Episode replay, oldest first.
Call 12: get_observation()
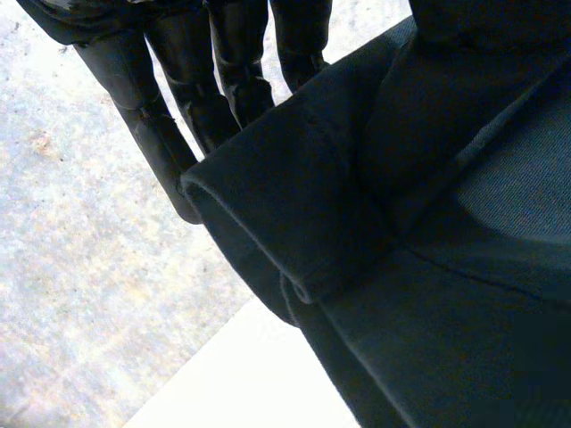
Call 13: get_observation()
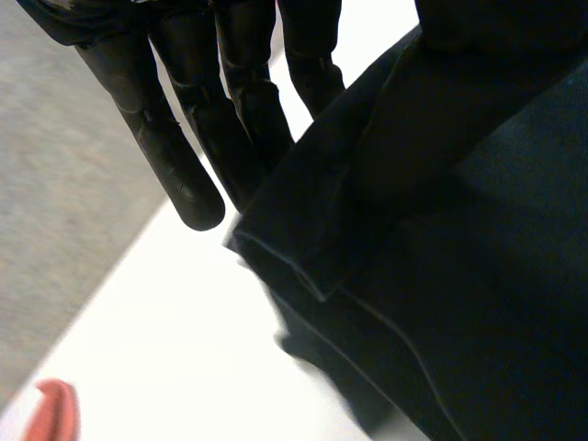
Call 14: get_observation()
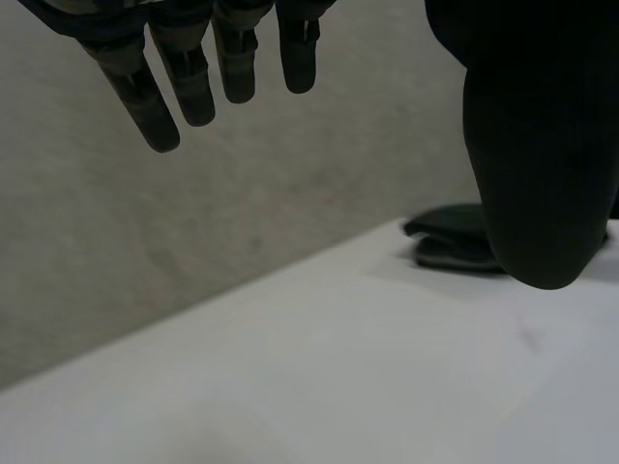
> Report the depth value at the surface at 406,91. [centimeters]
99.0 cm.
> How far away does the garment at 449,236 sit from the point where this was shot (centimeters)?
57.3 cm.
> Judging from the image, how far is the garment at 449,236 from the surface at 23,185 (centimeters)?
62.9 cm.
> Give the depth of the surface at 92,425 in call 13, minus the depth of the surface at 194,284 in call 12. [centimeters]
-24.2 cm.
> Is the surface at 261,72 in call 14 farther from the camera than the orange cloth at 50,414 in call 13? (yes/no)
Yes.
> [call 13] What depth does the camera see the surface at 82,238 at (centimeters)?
60.0 cm.
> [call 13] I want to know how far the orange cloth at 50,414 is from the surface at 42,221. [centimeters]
30.2 cm.
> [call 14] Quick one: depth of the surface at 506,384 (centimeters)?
33.0 cm.
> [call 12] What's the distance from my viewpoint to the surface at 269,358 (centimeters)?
45.6 cm.
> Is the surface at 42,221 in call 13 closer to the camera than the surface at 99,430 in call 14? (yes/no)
No.
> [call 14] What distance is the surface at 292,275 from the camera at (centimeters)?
74.9 cm.
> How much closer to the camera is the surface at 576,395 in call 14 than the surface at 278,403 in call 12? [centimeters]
8.0 cm.
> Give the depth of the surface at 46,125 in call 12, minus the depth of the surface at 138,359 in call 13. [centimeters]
12.8 cm.
